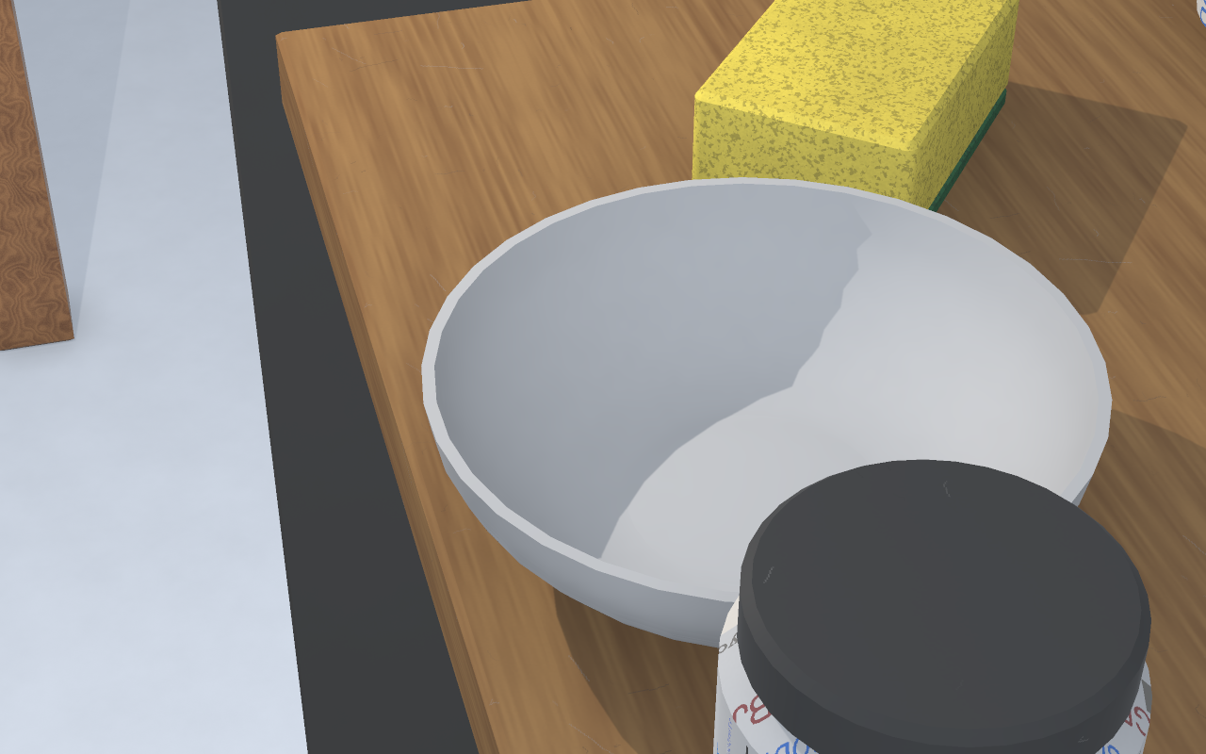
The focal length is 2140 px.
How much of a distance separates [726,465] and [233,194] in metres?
1.46

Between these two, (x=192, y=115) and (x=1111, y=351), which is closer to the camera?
(x=1111, y=351)

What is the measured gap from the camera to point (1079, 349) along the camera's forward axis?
50.6cm

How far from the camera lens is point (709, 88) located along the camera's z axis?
60.3 cm

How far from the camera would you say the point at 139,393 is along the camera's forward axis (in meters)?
1.70

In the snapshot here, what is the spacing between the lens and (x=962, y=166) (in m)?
0.64

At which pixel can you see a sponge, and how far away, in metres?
(858,94), 0.601 metres

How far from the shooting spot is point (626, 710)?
47.2 cm

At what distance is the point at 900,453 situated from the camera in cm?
53.4

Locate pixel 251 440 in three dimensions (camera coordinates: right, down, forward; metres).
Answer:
(-0.273, 0.049, 1.657)

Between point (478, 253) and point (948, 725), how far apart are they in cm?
30.0

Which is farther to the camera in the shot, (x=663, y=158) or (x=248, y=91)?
(x=248, y=91)

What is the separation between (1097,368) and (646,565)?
114 mm

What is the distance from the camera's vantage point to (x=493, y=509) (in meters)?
0.46

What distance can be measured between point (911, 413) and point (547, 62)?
21.3 centimetres

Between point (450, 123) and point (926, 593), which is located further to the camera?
point (450, 123)

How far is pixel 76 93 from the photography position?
6.774 ft

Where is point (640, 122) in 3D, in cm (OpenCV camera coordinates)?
(1.2, -8.0, 66.6)
